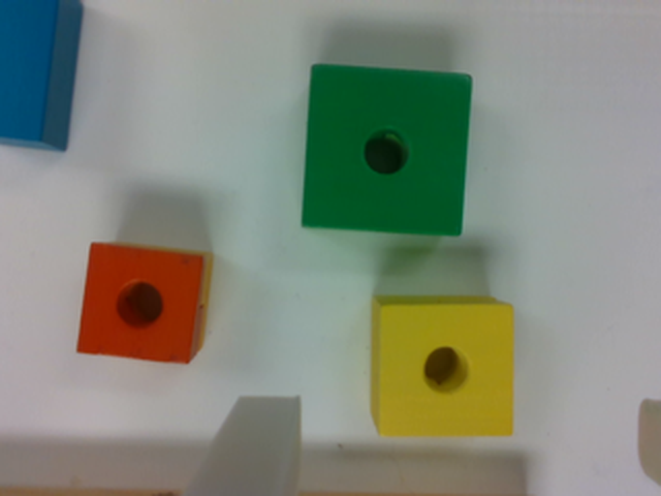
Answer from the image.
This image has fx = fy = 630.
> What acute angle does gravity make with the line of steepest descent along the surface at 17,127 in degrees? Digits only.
89
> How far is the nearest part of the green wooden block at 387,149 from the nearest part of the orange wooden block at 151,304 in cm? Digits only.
3.7
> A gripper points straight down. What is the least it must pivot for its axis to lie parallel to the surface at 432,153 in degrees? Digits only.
89
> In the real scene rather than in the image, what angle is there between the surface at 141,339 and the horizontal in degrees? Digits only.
0
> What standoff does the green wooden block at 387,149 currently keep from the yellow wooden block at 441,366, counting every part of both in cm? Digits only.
2.5
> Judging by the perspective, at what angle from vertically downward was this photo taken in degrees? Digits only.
3
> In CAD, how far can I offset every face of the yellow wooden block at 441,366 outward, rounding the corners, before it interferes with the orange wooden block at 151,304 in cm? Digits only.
6.3
